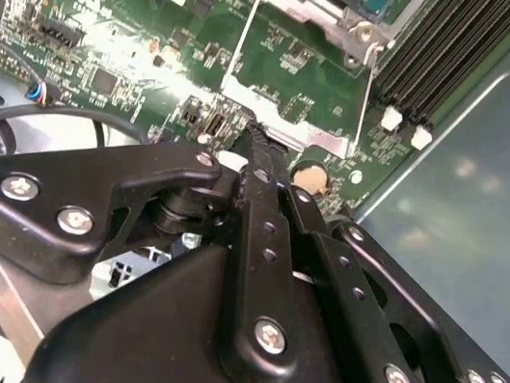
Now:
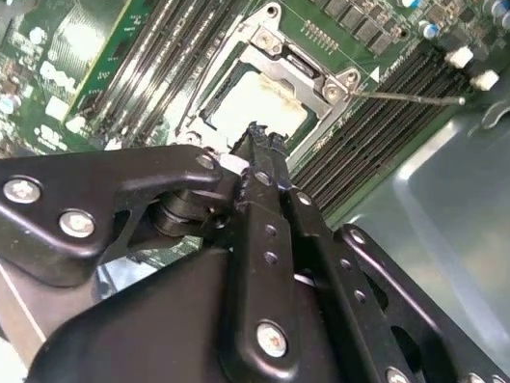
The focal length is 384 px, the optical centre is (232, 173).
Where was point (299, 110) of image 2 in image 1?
out of view
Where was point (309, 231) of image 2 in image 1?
on the gripper
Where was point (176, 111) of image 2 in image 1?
out of view
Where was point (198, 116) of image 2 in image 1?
out of view
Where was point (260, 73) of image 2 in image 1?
out of view
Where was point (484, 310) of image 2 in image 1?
out of view
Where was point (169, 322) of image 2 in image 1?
on the gripper
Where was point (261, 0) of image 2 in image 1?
out of view
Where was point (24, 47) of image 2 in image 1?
out of view
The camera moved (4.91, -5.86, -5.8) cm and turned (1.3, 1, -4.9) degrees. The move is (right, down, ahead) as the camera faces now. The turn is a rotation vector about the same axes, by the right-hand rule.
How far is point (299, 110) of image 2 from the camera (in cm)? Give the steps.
Same point in image 1: out of view, so can't triangulate
Estimated depth ≈ 21.2 cm
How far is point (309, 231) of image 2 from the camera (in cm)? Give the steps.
Same point in image 1: it moves with the camera, so can't triangulate
Estimated depth ≈ 10.7 cm
